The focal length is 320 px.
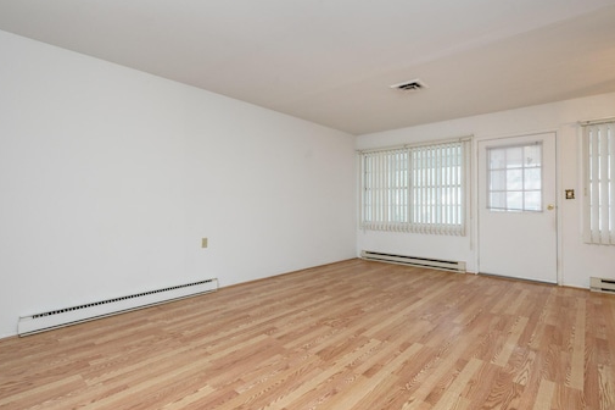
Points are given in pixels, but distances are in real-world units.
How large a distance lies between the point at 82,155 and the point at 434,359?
11.7 feet

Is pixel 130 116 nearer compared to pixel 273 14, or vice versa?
pixel 273 14

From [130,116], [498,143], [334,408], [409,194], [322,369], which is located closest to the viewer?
[334,408]

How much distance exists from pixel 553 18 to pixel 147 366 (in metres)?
3.96

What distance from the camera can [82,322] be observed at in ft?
9.64

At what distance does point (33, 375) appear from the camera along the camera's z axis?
2.05 meters

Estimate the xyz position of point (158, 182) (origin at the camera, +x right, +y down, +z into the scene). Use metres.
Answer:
(-1.71, -0.26, 3.58)

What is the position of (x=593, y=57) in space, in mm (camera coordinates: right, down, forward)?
(2753, -1418, 3205)

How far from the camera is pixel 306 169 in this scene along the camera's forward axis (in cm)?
553

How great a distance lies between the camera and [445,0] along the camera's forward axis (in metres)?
2.29

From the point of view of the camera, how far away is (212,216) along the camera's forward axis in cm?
413

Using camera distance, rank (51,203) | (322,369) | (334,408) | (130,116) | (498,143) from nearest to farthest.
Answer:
(334,408) → (322,369) → (51,203) → (130,116) → (498,143)

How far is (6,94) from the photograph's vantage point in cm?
259

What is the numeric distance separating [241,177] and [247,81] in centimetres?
132

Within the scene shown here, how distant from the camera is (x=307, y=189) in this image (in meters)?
5.55

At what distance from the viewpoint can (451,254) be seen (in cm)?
547

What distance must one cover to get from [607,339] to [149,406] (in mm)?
3584

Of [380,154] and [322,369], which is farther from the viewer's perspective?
[380,154]

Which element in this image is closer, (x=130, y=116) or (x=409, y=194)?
(x=130, y=116)

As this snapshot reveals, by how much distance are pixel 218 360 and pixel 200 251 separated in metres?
1.90

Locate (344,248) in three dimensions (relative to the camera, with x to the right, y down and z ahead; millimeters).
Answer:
(701, 852, 6316)

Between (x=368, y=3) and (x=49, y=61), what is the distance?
2.84 metres

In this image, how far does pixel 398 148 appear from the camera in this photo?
237 inches
